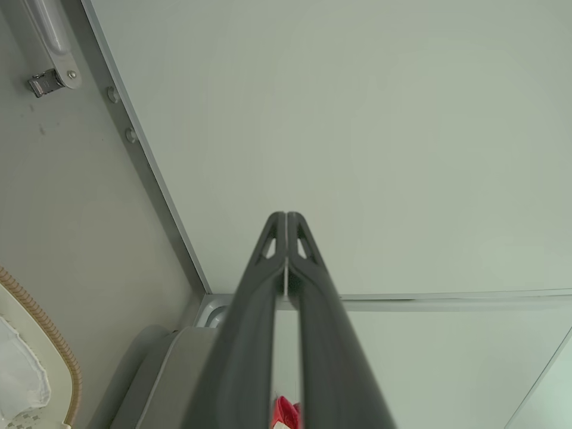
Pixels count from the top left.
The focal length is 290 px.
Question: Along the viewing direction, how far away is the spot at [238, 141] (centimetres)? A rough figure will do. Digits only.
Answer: 65

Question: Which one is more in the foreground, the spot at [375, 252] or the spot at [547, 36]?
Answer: spot at [547, 36]

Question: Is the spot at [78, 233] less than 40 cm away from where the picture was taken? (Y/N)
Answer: N

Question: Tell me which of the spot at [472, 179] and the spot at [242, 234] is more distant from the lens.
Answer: spot at [242, 234]

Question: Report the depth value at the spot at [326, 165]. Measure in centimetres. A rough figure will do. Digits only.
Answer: 66

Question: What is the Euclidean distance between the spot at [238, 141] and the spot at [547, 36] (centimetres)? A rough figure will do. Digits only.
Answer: 59

